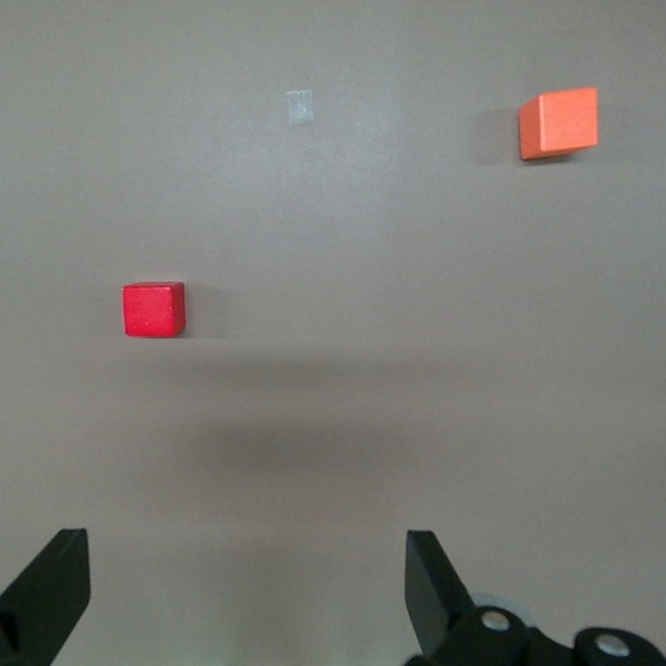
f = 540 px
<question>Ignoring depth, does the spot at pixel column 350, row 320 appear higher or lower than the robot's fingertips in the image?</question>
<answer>higher</answer>
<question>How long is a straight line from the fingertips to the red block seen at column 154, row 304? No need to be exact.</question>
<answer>about 0.37 metres</answer>
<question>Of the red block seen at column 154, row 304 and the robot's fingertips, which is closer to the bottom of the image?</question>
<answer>the robot's fingertips</answer>
